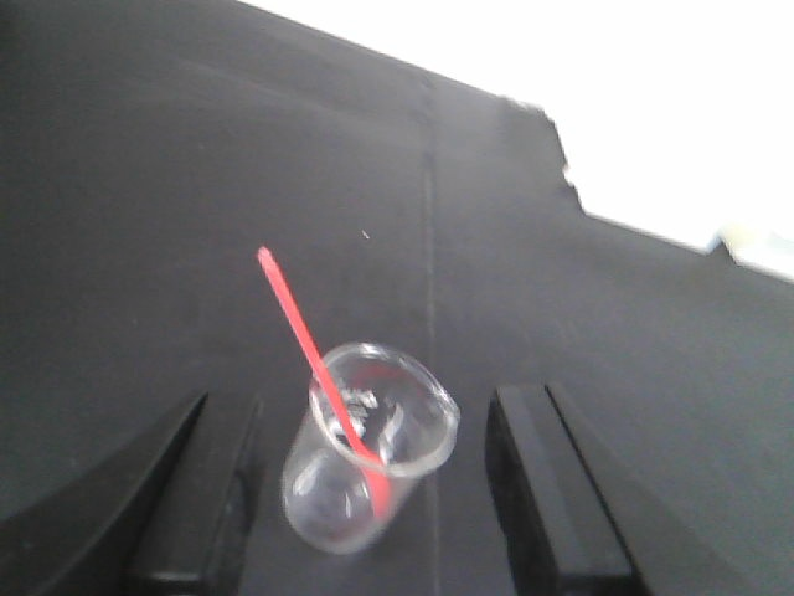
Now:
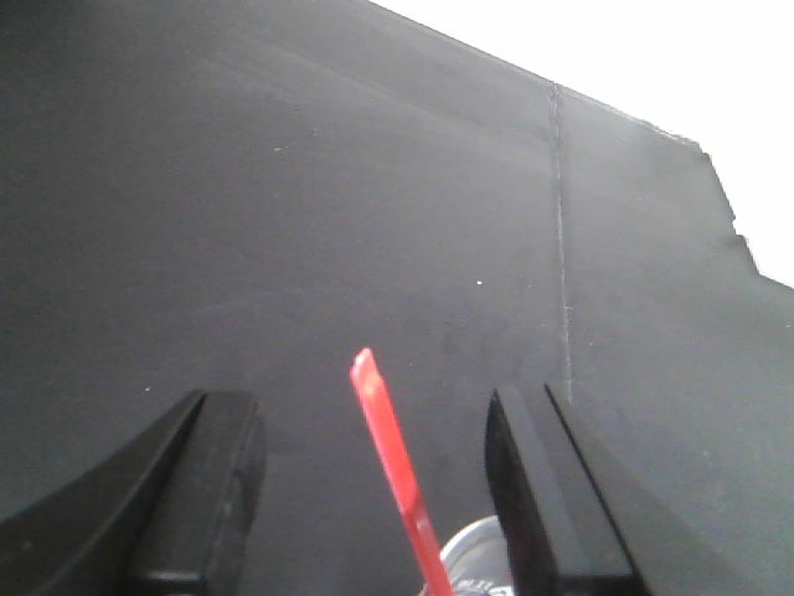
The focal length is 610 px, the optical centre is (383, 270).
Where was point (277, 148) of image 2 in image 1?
[201, 146]
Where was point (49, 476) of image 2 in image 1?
[80, 376]
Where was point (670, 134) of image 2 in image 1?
[522, 107]
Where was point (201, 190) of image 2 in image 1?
[147, 184]
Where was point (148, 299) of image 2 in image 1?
[122, 265]
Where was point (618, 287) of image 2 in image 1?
[472, 230]
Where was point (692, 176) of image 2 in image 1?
[538, 141]
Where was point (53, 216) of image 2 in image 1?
[41, 212]
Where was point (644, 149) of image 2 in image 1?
[500, 121]
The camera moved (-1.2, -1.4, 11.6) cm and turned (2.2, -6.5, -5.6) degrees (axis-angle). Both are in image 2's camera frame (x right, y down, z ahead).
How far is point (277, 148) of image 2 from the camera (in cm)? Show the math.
In image 1: (201, 146)
Lens distortion: small
Without the rotation = (201, 146) rotated by (-2.2, 6.5, 5.6) degrees = (286, 160)
Disparity in y = 160 − 148 = 12 px
Pixels from centre = 160 − 270 = -110 px
Depth = (focal length × move down − pixels from centre × move ahead) / disparity = (610 × (-1.4) − (-110) × 11.6) / 12 = (-854 − (-1276)) / 12 = 422 / 12 = 35.2 cm
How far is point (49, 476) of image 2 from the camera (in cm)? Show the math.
In image 1: (80, 376)
Lens distortion: small
Without the rotation = (80, 376) rotated by (-2.2, 6.5, 5.6) degrees = (151, 369)
Disparity in y = 369 − 476 = -107 px
Pixels from centre = 369 − 270 = 99 px
Depth = (focal length × move down − pixels from centre × move ahead) / disparity = (610 × (-1.4) − 99 × 11.6) / (-107) = (-854 − 1148.4) / (-107) = -2002.4 / (-107) = 18.7 cm
